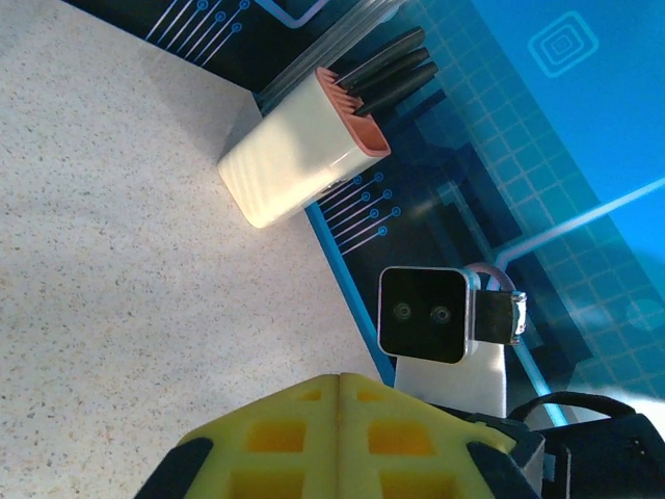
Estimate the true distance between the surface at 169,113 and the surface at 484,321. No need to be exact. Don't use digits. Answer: fifty-three centimetres
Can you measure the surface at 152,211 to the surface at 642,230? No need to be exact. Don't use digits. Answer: sixty-four centimetres
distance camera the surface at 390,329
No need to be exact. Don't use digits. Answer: nineteen centimetres
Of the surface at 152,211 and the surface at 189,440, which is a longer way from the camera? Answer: the surface at 152,211
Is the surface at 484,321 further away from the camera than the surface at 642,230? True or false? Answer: false
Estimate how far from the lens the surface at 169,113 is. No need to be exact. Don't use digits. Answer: fifty-six centimetres
